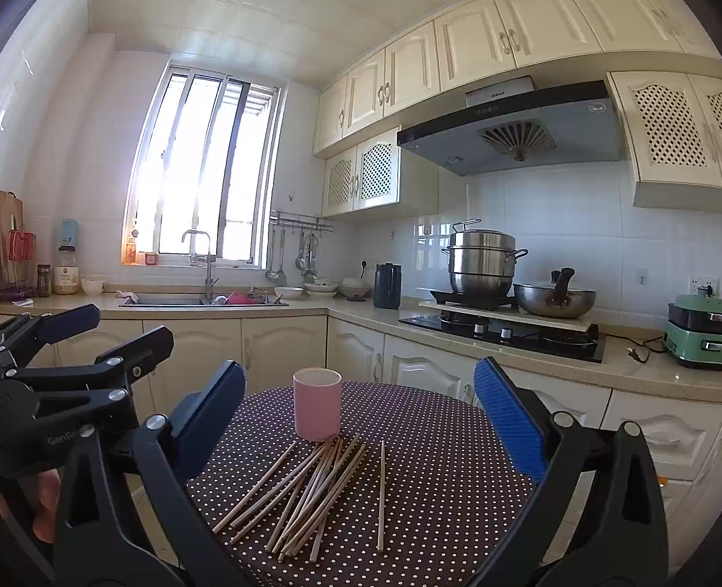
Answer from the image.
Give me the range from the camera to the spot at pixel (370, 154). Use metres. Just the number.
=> 1.425
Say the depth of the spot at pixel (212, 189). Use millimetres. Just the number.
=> 1437
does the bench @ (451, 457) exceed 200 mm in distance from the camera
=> yes
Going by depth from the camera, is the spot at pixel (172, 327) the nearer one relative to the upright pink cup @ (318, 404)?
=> no
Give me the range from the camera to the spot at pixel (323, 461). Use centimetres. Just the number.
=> 36.7
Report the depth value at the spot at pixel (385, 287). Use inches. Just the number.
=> 54.0
